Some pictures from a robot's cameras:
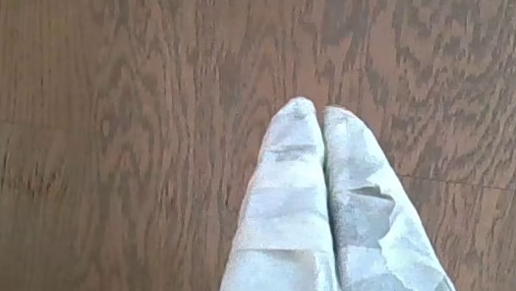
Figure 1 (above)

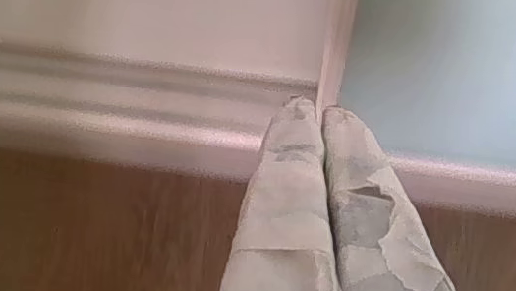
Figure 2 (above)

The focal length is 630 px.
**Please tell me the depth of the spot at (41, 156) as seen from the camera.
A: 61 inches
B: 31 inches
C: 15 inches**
B

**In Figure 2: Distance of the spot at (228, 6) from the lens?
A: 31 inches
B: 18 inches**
A

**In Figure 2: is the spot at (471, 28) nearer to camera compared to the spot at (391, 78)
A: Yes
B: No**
A

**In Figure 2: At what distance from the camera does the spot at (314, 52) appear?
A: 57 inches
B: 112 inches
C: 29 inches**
C

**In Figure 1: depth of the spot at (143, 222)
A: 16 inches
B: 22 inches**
B

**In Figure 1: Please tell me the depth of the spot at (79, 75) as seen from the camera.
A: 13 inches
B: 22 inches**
B

